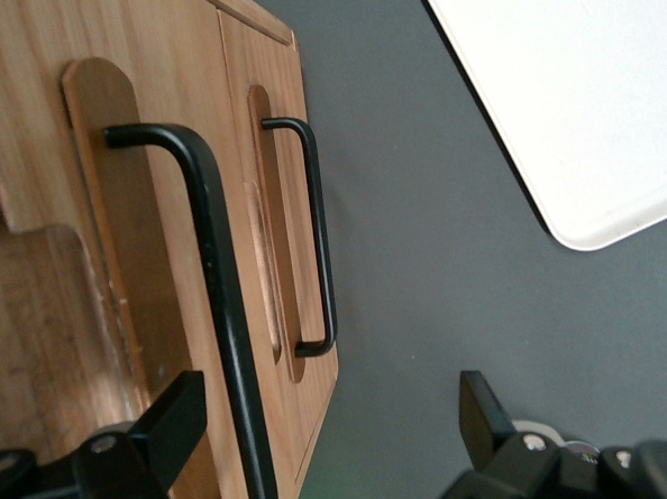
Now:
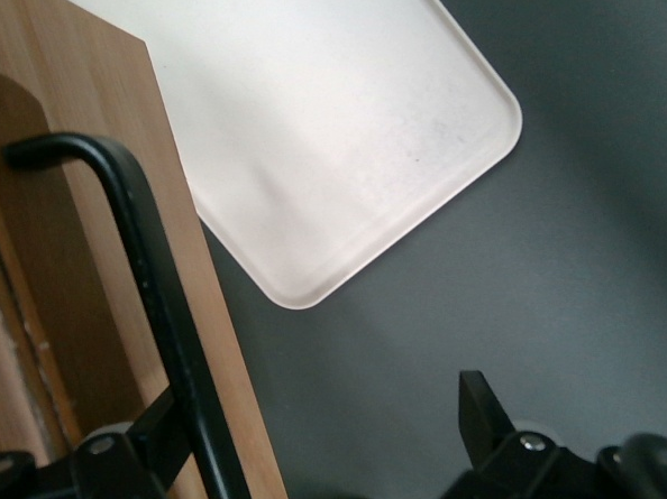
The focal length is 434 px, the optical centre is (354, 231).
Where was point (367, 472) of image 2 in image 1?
[590, 415]
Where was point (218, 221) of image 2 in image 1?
[515, 149]
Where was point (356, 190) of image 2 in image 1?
out of view
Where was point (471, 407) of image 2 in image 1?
on the gripper
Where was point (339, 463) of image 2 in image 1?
[564, 402]
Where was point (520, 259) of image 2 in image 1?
out of view
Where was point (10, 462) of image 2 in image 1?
on the gripper
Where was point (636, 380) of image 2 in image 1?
out of view
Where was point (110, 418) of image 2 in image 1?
moved
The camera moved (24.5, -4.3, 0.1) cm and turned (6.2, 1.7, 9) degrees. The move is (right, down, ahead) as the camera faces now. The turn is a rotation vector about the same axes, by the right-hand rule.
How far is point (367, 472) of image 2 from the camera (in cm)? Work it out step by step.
Same point in image 1: (590, 415)
Lens distortion: small
Without the rotation = (590, 415) rotated by (-6.2, -1.7, -9) degrees = (615, 429)
Disparity in x = 615 - 367 = 248 px
Pixels from centre = 615 - 354 = 261 px
Depth = (focal length × move right - pixels from centre × move ahead) / disparity = (434 × 24.5 - 261 × 0.1) / 248 = (10633 - 26.1) / 248 = 10606.9 / 248 = 42.8 cm
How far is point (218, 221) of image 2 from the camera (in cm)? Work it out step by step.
Same point in image 1: (515, 149)
Lens distortion: small
Without the rotation = (515, 149) rotated by (-6.2, -1.7, -9) degrees = (487, 175)
Disparity in x = 487 - 218 = 269 px
Pixels from centre = 487 - 354 = 133 px
Depth = (focal length × move right - pixels from centre × move ahead) / disparity = (434 × 24.5 - 133 × 0.1) / 269 = (10633 - 13.3) / 269 = 10619.7 / 269 = 39.5 cm
